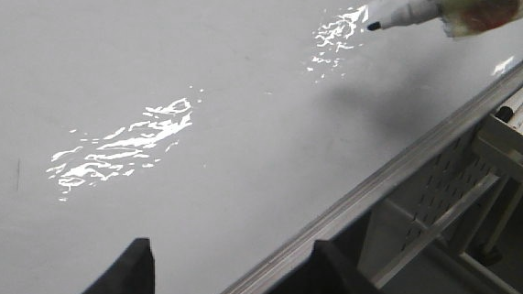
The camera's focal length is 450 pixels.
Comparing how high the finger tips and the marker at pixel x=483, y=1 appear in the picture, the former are lower.
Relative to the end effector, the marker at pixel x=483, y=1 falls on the right.
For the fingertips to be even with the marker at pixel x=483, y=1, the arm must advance 14.8 cm.
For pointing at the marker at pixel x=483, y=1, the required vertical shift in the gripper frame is up.
